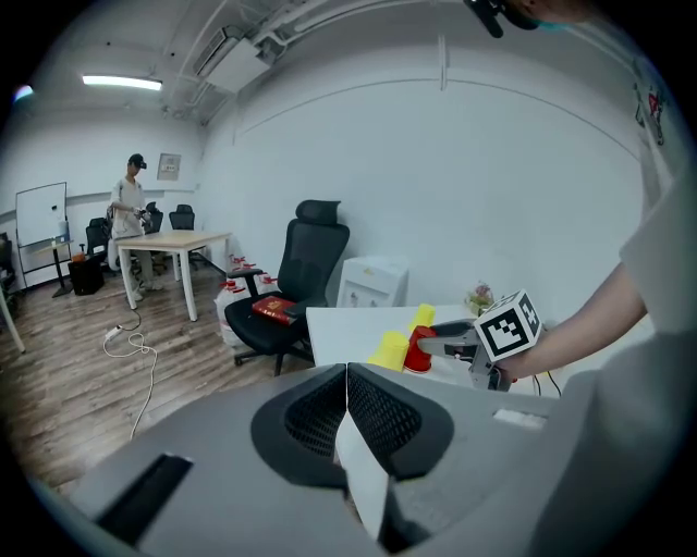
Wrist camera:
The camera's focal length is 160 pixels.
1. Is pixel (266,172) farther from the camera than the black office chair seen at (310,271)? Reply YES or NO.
YES
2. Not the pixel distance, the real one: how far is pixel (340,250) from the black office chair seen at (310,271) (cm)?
25.1 cm
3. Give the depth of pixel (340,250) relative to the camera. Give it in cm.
98.3 cm
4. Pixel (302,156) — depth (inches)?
47.8 in
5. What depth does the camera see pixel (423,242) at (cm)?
91.6 cm
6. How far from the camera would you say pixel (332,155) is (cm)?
108.2 cm
